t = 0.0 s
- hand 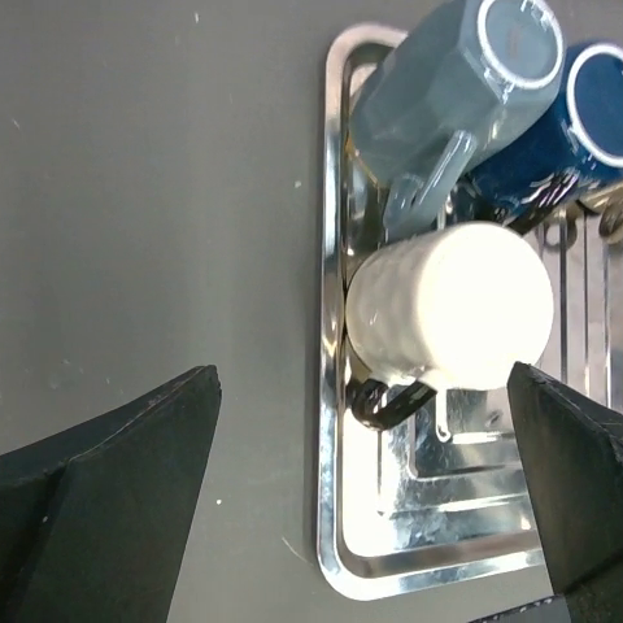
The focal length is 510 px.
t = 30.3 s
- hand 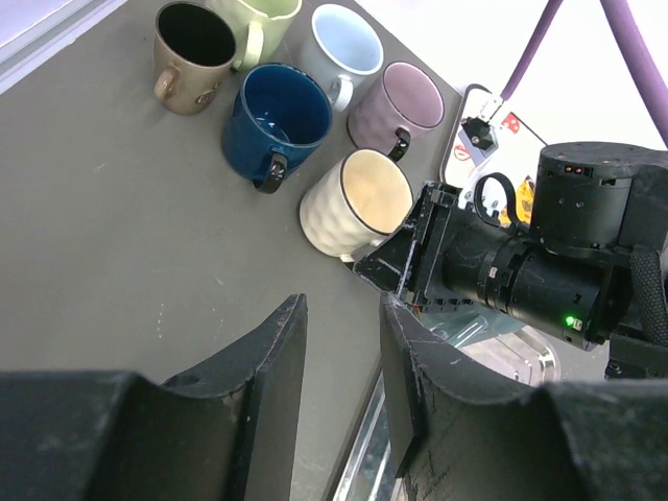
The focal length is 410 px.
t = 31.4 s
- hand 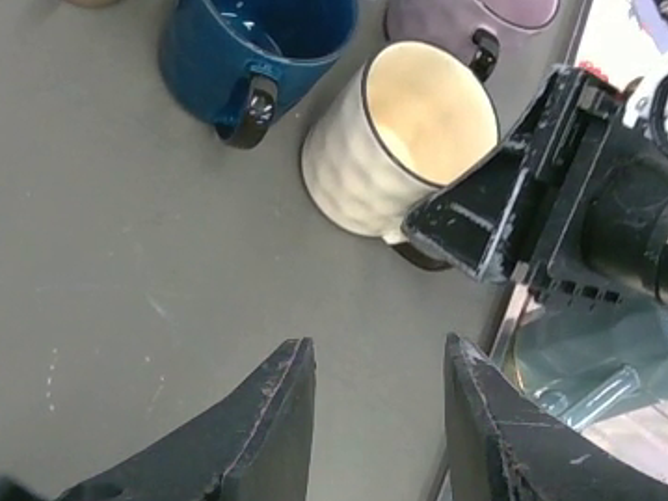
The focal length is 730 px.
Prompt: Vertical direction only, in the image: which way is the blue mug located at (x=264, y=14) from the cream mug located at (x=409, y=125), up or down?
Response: up

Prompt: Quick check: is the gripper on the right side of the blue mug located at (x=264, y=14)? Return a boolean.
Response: true

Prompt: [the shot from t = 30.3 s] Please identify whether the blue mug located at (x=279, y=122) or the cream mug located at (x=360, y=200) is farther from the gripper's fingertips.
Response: the blue mug

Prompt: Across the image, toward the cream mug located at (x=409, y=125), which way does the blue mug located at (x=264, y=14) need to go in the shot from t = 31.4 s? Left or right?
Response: right

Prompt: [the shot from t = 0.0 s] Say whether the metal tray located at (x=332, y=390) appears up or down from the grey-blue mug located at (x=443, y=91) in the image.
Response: down

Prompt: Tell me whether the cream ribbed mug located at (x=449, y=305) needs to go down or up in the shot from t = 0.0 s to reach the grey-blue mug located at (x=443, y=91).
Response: up

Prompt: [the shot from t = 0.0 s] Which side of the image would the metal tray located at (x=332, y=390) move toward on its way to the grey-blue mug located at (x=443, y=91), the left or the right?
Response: right

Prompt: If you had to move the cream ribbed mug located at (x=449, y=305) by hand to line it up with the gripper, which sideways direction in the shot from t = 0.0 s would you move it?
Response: left

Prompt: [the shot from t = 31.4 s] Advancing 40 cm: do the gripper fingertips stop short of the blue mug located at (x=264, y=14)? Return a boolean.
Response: false

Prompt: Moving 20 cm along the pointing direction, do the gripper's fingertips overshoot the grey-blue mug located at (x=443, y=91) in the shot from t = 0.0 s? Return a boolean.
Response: true

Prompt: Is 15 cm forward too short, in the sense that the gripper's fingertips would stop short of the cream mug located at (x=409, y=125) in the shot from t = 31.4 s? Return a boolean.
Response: true

